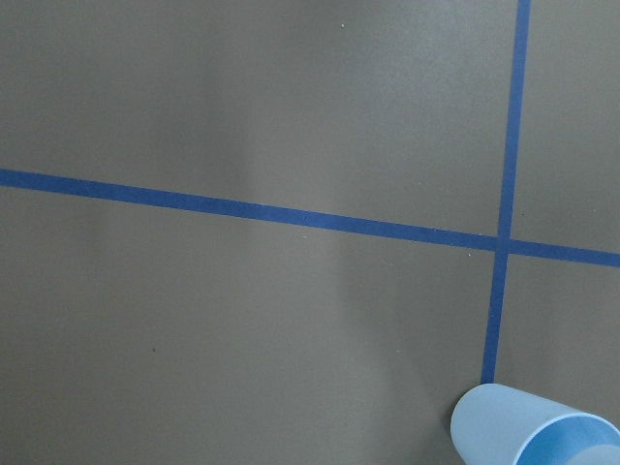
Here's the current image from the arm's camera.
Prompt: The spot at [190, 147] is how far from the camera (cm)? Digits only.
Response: 28.2

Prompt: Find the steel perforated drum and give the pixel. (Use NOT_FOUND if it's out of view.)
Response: NOT_FOUND

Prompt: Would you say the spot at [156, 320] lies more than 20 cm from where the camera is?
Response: Yes

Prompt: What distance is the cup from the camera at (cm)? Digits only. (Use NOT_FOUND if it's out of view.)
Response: 24.1

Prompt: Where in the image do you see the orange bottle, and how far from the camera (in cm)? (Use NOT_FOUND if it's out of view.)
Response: NOT_FOUND

